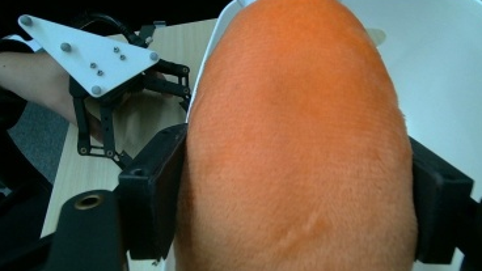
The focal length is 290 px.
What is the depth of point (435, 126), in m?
0.25
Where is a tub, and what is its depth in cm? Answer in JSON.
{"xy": [457, 76], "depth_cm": 22.3}
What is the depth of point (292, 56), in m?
0.07
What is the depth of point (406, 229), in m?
0.07
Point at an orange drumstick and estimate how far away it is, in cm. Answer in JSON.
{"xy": [295, 135], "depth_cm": 6.5}
